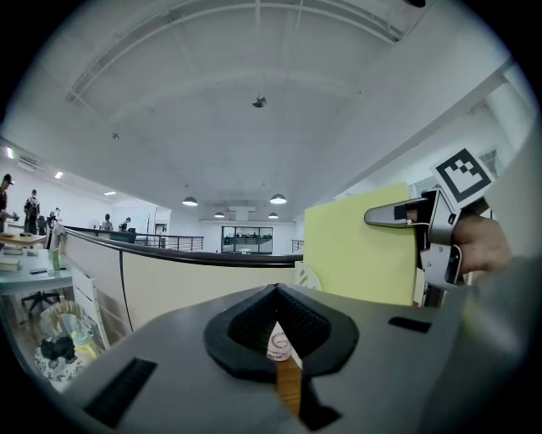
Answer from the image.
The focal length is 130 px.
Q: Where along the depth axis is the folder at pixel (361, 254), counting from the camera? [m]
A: The folder at pixel (361, 254) sits about 0.193 meters away.
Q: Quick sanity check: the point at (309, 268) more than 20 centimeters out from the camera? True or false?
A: True
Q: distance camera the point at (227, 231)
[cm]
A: I'd estimate 627.5 centimeters.
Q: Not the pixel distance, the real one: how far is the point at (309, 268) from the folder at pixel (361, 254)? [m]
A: roughly 0.119 meters
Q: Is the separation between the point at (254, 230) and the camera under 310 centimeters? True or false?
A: False
